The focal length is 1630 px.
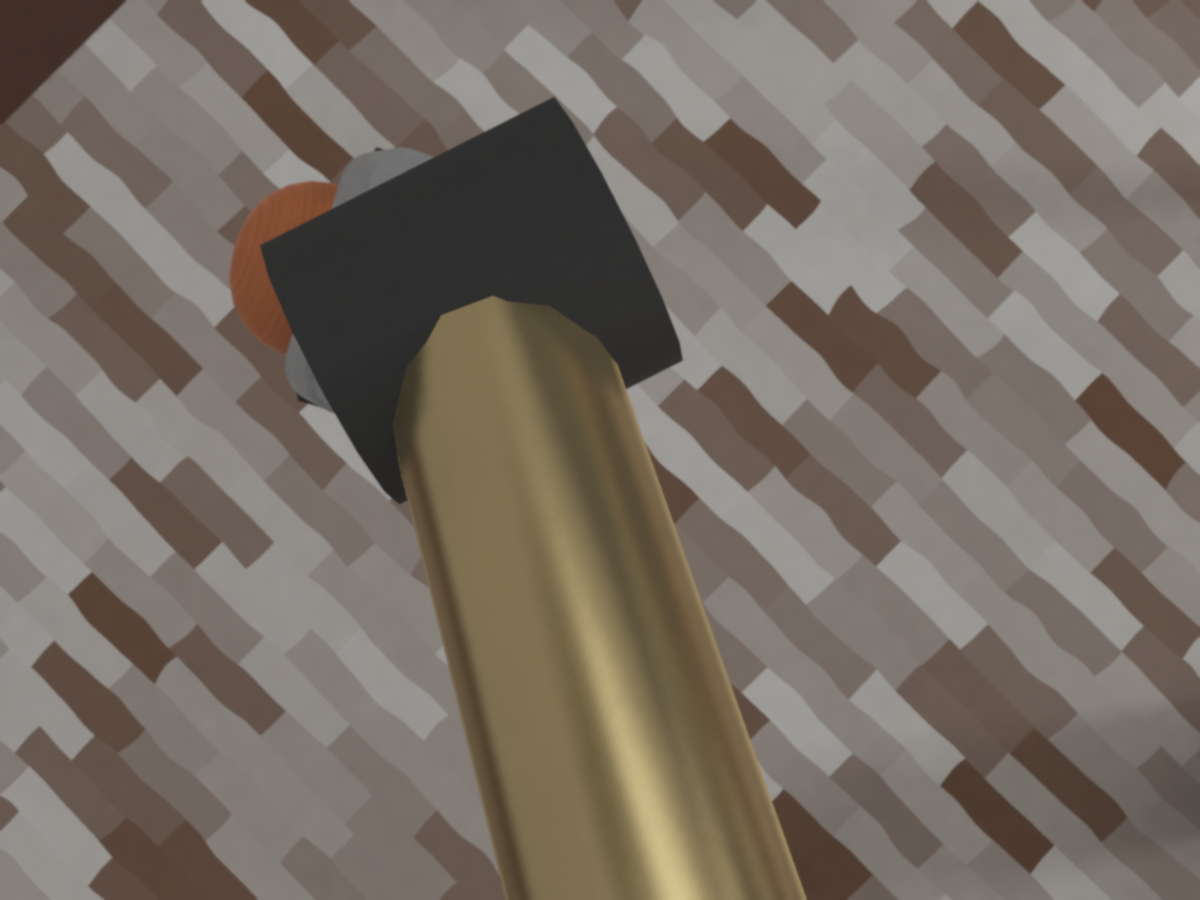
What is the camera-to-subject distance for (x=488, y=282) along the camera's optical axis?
418mm

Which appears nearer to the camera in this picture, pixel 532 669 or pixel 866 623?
pixel 532 669

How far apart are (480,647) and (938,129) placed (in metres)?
0.575

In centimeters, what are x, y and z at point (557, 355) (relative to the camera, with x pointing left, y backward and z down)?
(1.1, -41.1, -2.4)

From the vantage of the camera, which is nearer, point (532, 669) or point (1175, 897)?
point (532, 669)

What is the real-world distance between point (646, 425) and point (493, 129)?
1.406ft

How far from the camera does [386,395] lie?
16.57 inches

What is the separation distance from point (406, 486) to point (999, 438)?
0.511 meters

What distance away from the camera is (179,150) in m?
0.865

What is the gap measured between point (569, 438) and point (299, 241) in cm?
9.8

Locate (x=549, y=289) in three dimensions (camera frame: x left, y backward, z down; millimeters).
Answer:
(13, -419, -41)

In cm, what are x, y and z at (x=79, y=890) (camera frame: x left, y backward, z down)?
(27.2, -85.2, 23.0)

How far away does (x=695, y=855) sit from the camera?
1.097ft

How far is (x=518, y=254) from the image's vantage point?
41.8 centimetres

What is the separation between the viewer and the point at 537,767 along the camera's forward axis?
352mm

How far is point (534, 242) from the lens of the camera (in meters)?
0.418

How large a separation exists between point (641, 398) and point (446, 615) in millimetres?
479

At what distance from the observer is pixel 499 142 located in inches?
17.08

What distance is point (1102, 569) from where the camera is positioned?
856 mm

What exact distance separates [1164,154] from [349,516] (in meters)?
0.471
